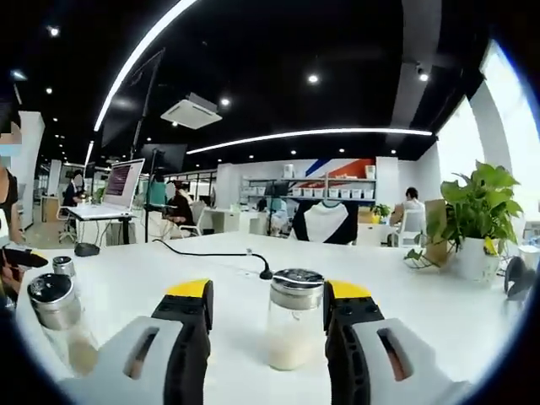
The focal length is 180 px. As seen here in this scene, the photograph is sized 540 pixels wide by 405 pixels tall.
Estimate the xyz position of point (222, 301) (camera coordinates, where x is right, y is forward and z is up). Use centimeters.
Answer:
(-8.9, 29.9, -19.3)

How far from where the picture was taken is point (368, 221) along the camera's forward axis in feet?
8.053

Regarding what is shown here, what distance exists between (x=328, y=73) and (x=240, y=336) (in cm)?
300.8

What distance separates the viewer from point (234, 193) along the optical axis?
5.664 m

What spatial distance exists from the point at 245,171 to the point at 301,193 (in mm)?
1957

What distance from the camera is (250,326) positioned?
0.229m

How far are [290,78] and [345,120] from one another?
173.1cm

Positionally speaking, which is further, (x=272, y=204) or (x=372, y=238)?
(x=272, y=204)

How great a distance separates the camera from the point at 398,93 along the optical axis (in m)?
1.978

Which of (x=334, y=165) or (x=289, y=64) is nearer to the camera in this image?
(x=289, y=64)

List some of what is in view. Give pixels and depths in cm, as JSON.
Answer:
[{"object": "white bench", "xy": [169, 270], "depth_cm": 40.3}, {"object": "perforated metal cap", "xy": [297, 279], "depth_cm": 16.1}, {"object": "seasoning bottle", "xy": [294, 321], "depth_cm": 13.8}]

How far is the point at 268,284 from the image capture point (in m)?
0.397

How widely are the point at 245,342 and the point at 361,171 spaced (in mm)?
5205

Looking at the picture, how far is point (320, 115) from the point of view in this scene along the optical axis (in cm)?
336.5

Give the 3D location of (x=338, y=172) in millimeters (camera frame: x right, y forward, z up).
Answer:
(2058, 4879, 860)

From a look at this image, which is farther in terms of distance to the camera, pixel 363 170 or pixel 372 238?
pixel 363 170

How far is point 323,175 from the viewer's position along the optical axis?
508.1 cm

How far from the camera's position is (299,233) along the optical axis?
1.145m
